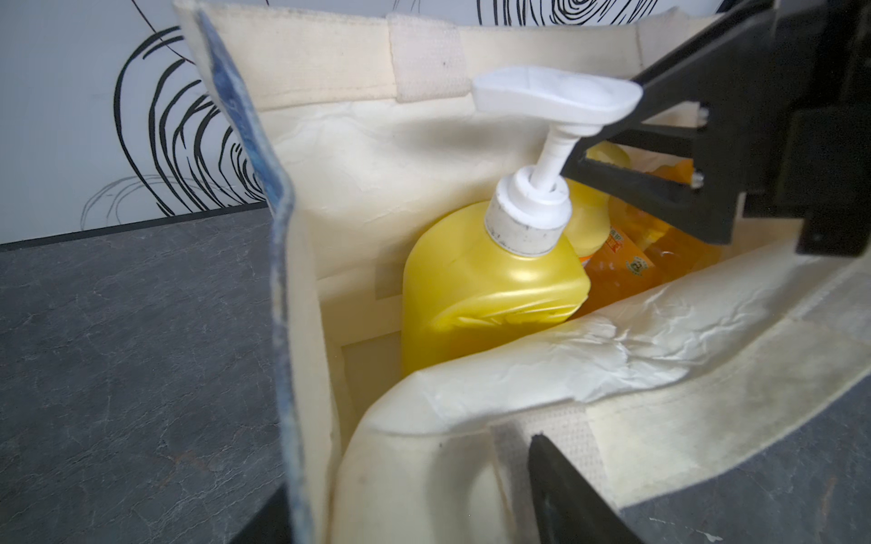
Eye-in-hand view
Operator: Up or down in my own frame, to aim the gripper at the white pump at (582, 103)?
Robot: Up
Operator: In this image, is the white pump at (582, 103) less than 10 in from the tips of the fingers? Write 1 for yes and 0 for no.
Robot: 1
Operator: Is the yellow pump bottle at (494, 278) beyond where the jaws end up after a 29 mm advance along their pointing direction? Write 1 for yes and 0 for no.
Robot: 1
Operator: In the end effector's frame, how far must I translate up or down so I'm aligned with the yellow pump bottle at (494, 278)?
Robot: 0.9 in up
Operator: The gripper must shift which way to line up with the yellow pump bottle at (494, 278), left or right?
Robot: Right
